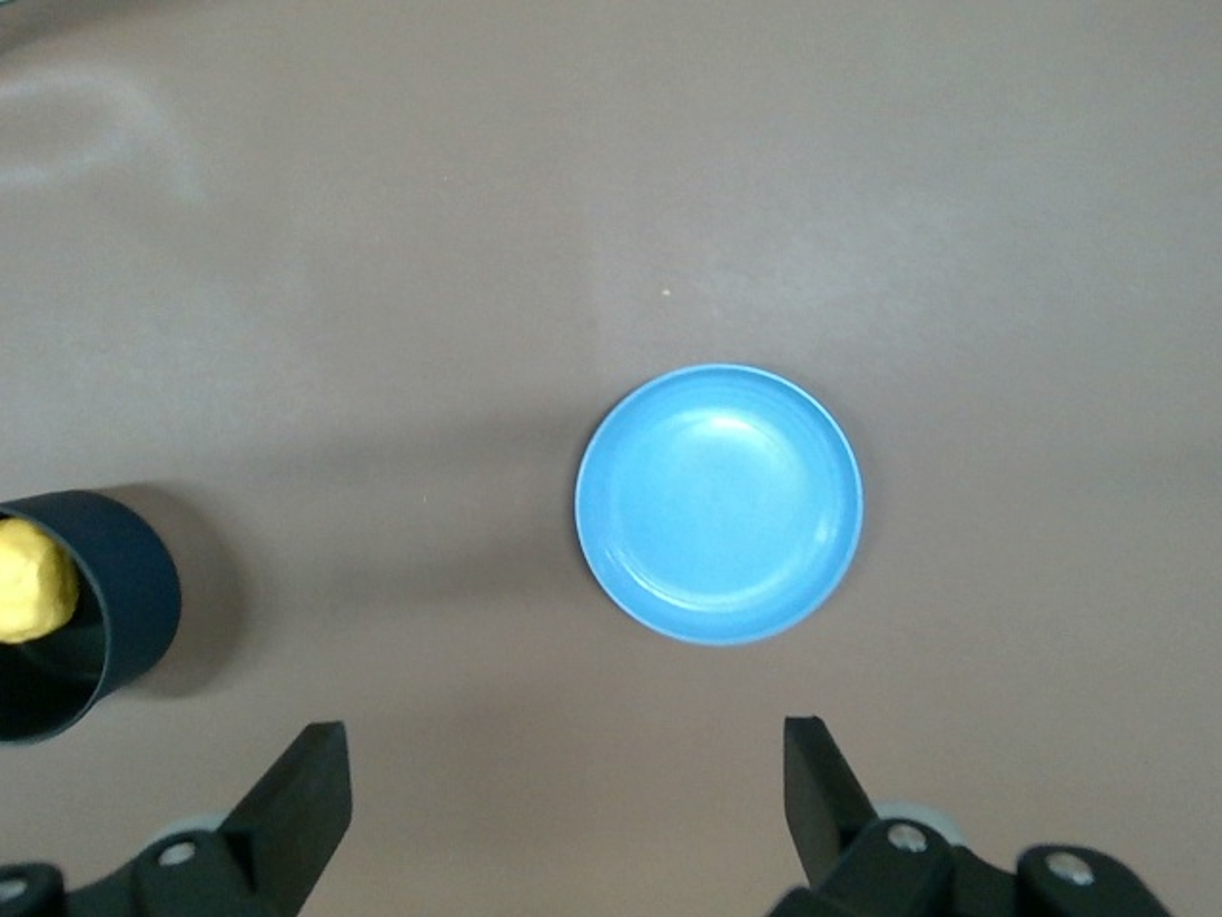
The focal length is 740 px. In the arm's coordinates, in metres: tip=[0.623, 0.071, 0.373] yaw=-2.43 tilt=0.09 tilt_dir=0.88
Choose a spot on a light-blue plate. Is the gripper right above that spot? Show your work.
Light-blue plate: at (718, 478)
Where the gripper would land: (642, 477)
Gap right in the image: about 0.054 m
Gap up in the image: about 0.000 m
Image right, in the arm's axes = (cos(yaw), sin(yaw)) = (cos(-2.43), sin(-2.43)) = (-0.757, -0.653)
Image up, in the arm's axes = (-sin(yaw), cos(yaw)) = (0.653, -0.757)
Move = gap right * image right + gap up * image up = 0.054 * (-0.757, -0.653) + 0.000 * (0.653, -0.757) = (-0.041, -0.035) m
Target = tip + move = (0.623, 0.071) + (-0.041, -0.035) = (0.582, 0.036) m
Length of the move = sqrt((-0.041)^2 + (-0.035)^2) = 0.054 m
Lined up (within 0.02 m)? 0.054 >= 0.02, so no
